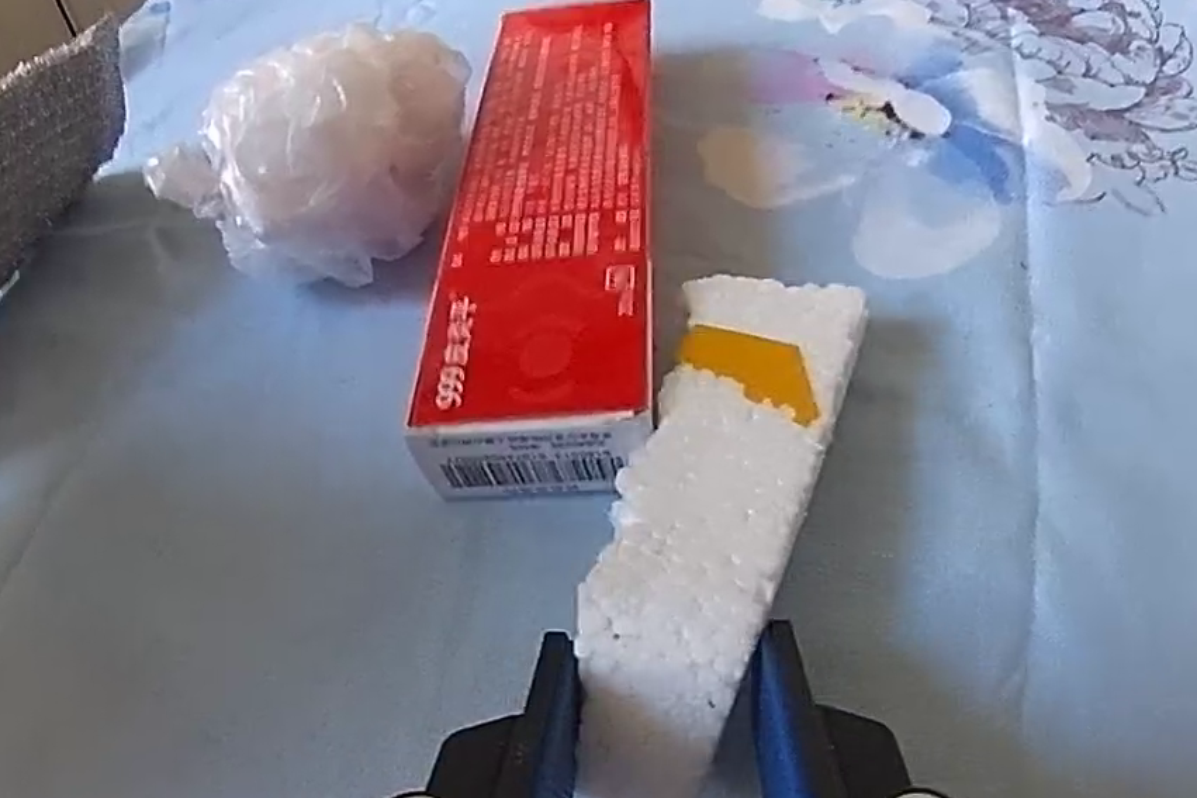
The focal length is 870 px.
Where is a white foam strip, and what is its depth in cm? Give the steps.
Pixel: (732, 489)
Endpoints: (612, 508), (785, 571)
Size in the image = √((785 - 612)² + (571 - 508)²) = 184 px
Real size ≈ 2.7 cm
Depth = focal length × real size / size in the image = 870 × 2.7 / 184 = 12.8 cm
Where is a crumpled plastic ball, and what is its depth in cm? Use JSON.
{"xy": [329, 169], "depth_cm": 15.3}
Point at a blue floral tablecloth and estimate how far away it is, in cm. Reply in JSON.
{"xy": [1155, 417], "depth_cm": 15.0}
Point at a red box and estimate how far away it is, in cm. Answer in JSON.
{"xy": [557, 289], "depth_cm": 15.0}
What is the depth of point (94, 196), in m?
0.229
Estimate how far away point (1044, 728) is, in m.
0.119
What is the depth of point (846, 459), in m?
0.151
